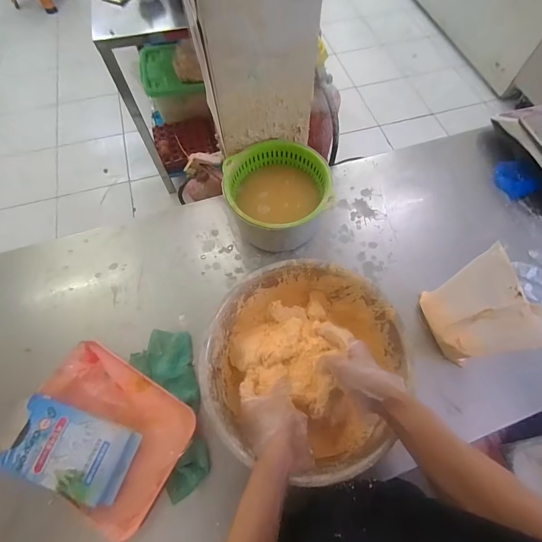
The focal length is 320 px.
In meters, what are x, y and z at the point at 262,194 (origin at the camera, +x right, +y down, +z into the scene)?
(-0.019, -0.173, 0.713)

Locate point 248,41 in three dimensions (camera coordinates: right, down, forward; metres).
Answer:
(-0.037, -0.381, 0.513)

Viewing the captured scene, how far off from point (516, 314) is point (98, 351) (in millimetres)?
752

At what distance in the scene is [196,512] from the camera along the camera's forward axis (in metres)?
0.639

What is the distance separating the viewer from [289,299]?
65.8 centimetres

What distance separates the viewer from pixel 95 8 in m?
1.115

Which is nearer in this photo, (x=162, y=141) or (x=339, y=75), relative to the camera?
(x=162, y=141)

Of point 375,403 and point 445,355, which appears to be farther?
point 445,355

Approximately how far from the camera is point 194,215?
81.6 centimetres

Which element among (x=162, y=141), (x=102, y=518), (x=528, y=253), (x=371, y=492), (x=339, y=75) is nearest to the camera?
(x=371, y=492)

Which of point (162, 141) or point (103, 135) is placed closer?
point (162, 141)

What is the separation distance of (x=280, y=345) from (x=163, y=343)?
10.47 inches

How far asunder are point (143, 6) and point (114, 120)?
95.5 centimetres

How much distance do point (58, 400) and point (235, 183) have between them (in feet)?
1.721

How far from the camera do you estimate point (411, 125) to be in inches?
72.96

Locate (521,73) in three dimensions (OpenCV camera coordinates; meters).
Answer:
(1.506, -1.188, 1.792)

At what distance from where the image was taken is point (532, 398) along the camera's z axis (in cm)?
65.1

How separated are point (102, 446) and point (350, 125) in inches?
84.57

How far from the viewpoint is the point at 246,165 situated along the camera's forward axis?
717 mm

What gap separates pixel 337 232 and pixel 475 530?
1.883 feet

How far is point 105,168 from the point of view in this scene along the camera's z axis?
74.07 inches

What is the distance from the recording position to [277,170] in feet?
2.409

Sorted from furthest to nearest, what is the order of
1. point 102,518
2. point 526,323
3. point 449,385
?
point 449,385 > point 102,518 > point 526,323
